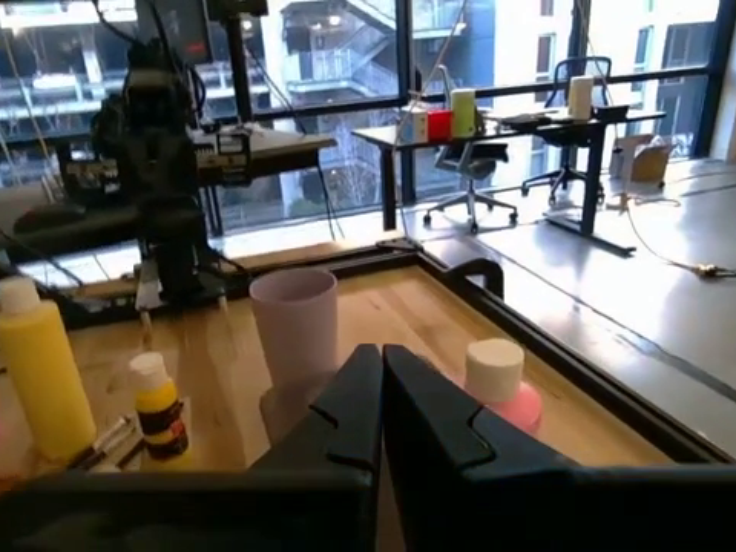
Listing the tall yellow bottle located at column 28, row 324 and the pink paint bottle located at column 499, row 388 by position from left to right, someone accidentally reversed the order. Which ended up last, the tall yellow bottle located at column 28, row 324 or the pink paint bottle located at column 499, row 388? -> The tall yellow bottle.
Should I advise someone starting from the tall yellow bottle located at column 28, row 324 to search to the right in the image for the pink paint bottle located at column 499, row 388? -> Yes.
